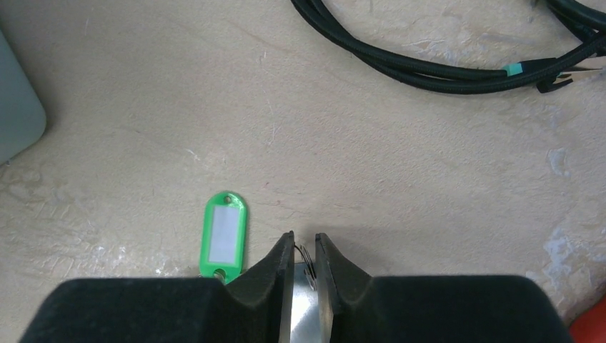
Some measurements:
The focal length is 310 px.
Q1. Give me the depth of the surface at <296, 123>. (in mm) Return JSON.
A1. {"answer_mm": 157}

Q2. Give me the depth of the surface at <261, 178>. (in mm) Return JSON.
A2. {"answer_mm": 160}

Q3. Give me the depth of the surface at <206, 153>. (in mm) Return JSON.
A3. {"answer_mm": 162}

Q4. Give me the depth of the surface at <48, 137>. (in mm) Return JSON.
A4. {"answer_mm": 169}

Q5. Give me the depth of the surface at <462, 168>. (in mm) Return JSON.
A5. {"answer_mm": 151}

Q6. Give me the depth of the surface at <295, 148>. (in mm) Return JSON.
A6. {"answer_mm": 158}

